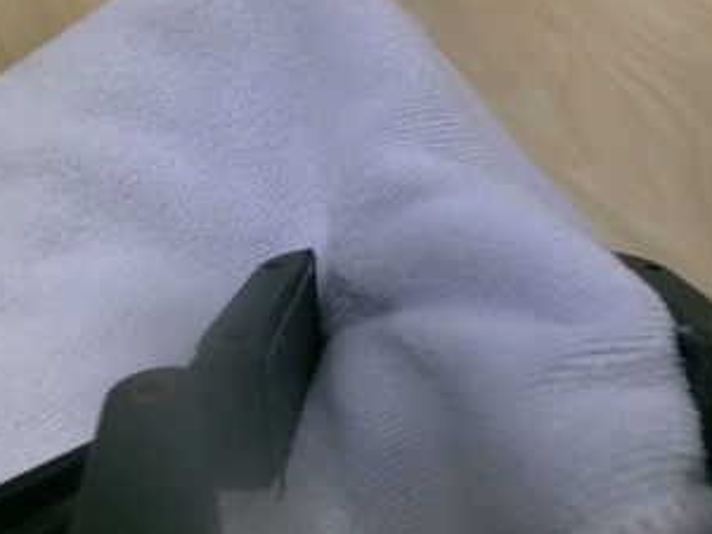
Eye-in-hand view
Input: Find the depth of the spot at (81, 218). [centimeters] Return JSON.
Output: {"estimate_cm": 14.2}
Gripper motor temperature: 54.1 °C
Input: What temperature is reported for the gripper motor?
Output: The reported gripper motor temperature is 54.1 °C.
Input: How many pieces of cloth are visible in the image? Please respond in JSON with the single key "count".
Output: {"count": 1}
Input: Depth-wise, which is further back, the spot at (568, 254) or the spot at (65, 202)? Return JSON.
Output: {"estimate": "spot at (65, 202)"}
Input: How far off is the towel at (150, 190) from whoever took this picture? [centimeters] Return JSON.
Output: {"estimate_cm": 13.9}
Input: Is the spot at (616, 329) more distant from the camera than 15 centimetres? Return JSON.
Output: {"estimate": false}
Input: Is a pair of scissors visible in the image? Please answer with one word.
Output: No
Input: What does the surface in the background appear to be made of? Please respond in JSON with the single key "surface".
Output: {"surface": "light wood"}
